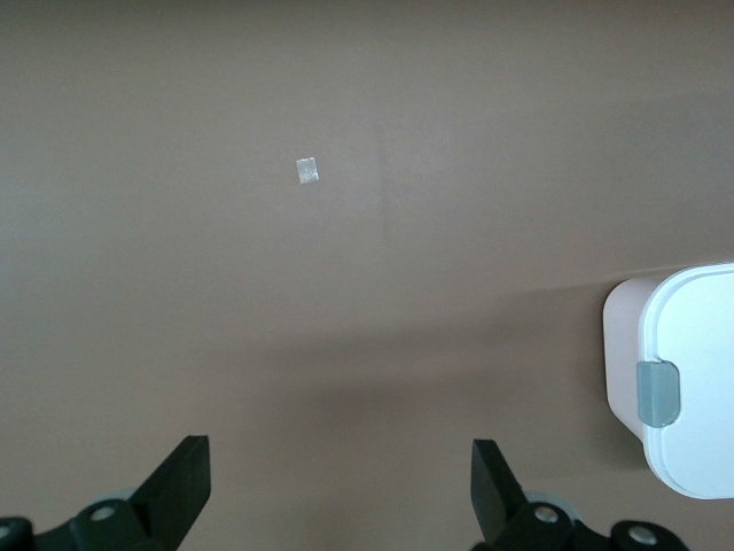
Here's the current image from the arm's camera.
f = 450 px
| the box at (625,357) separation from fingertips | 0.447 m |
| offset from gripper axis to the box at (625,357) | right by 0.297 m, down by 0.054 m |
